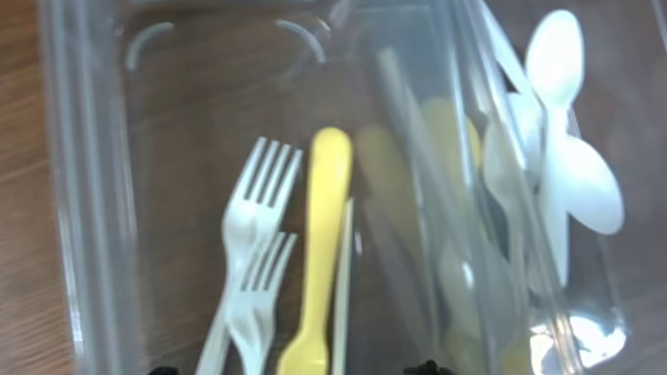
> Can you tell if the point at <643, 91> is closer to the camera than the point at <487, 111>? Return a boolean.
False
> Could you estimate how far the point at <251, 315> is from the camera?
From the lens, the point at <251, 315> is about 24.5 centimeters away.
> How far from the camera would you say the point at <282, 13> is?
The camera is separated from the point at <282, 13> by 26.7 centimeters.
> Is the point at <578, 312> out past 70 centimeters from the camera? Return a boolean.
False
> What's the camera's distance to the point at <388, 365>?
The camera's distance to the point at <388, 365> comes out to 26.2 centimeters.
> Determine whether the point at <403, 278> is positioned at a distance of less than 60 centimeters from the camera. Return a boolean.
True
